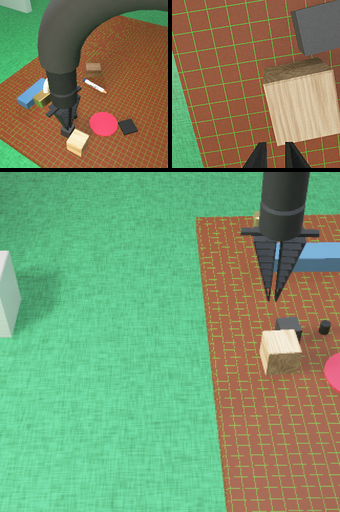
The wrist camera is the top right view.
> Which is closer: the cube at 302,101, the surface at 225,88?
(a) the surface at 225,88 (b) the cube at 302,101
(b) the cube at 302,101
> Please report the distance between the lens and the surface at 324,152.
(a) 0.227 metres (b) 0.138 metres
(a) 0.227 metres
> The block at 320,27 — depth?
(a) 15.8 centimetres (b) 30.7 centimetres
(a) 15.8 centimetres
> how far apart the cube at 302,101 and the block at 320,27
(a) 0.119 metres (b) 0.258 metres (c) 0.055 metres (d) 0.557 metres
(c) 0.055 metres
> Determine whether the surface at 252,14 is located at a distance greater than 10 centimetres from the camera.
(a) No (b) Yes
(b) Yes
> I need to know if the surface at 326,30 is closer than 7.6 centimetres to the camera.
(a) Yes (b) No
(b) No
